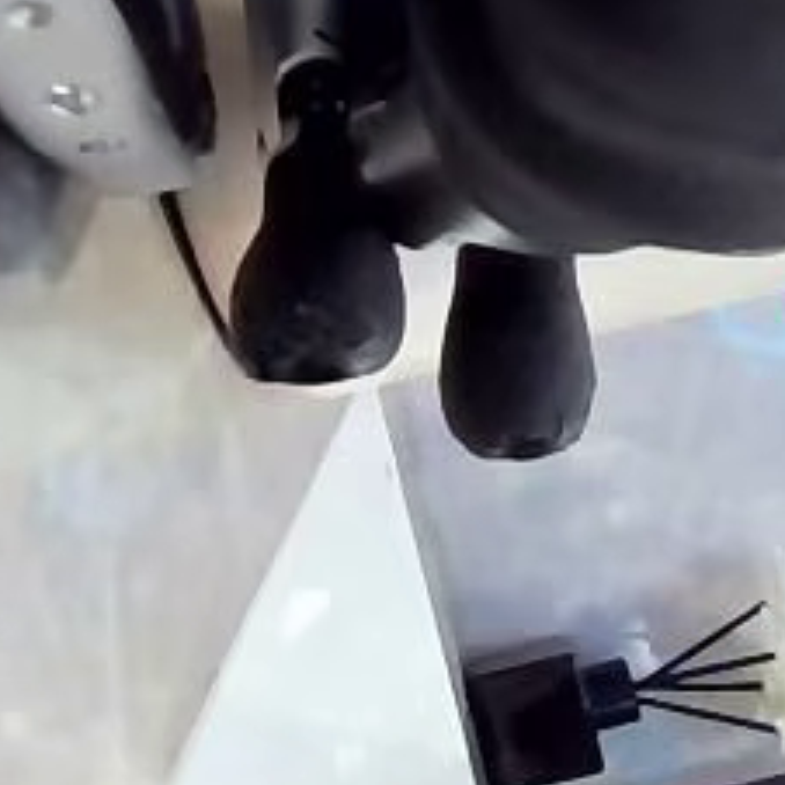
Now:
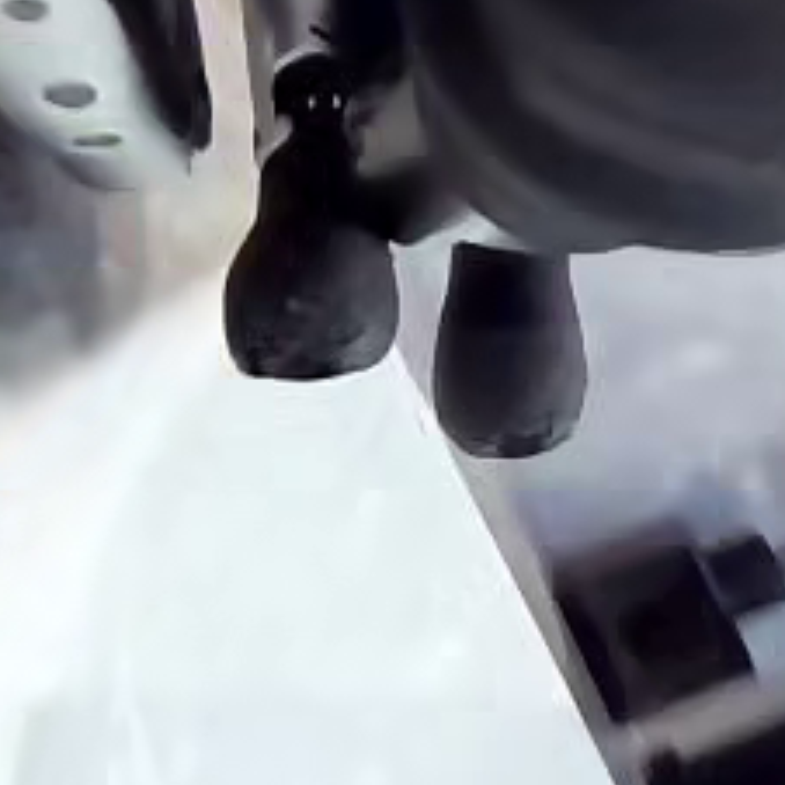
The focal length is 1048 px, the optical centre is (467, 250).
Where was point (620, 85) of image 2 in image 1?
on the gripper
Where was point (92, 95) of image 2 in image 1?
on the gripper
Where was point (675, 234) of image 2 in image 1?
on the gripper
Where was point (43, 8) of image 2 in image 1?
on the gripper
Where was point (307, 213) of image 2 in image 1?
on the gripper
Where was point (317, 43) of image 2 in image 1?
on the gripper
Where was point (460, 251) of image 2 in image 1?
on the gripper
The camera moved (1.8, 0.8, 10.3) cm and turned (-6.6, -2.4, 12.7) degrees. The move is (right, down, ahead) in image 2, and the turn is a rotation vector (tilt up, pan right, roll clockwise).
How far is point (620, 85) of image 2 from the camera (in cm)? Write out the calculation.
Same point in image 1: it moves with the camera, so can't triangulate
Depth: about 6.9 cm
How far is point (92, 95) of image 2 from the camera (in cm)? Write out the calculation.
Same point in image 1: it moves with the camera, so can't triangulate
Depth: about 11.0 cm
